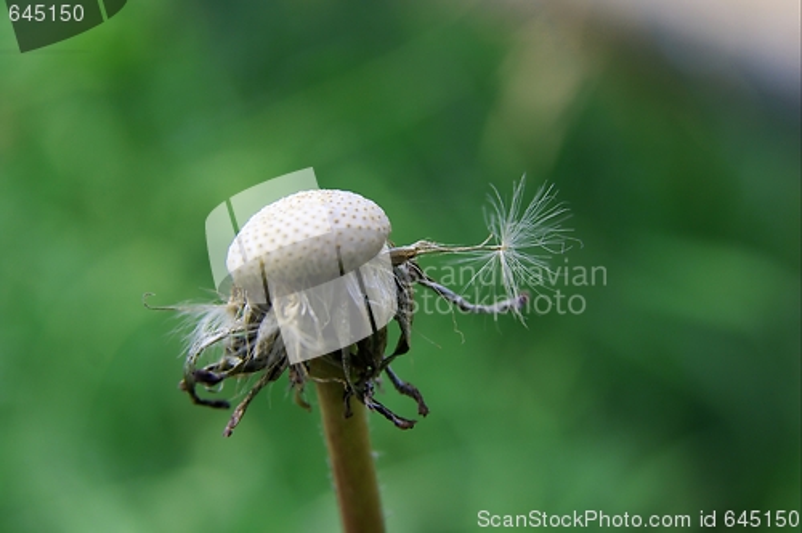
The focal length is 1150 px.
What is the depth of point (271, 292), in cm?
8.5
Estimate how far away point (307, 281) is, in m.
0.084
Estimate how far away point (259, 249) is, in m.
0.084
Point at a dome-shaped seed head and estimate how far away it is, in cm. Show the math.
Pixel: (307, 240)
Endpoints: (226, 262), (385, 217)
Apparent span = sqrt((385 - 226)^2 + (262 - 217)^2) = 165 px
Real span ≈ 1.2 cm
Distance from the camera = focal length * real span / apparent span = 1150 * 1.2 / 165 = 8.4 cm
